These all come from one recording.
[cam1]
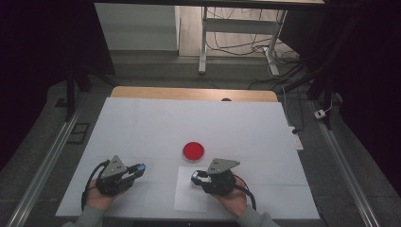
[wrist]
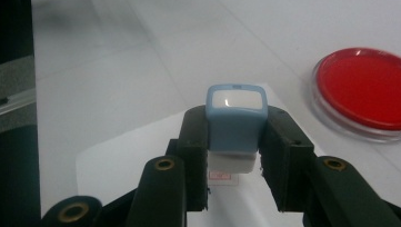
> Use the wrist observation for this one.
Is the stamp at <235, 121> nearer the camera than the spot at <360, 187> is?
No.
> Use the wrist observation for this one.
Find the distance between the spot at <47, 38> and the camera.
258 millimetres.
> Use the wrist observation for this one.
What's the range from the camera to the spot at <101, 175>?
157 millimetres.
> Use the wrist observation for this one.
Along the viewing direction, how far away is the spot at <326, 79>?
169 millimetres.
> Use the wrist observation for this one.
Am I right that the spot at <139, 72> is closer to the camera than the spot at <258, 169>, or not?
No.
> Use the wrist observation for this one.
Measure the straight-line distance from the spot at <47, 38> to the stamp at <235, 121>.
255 millimetres.
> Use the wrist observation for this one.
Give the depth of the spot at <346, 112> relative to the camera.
150 millimetres.
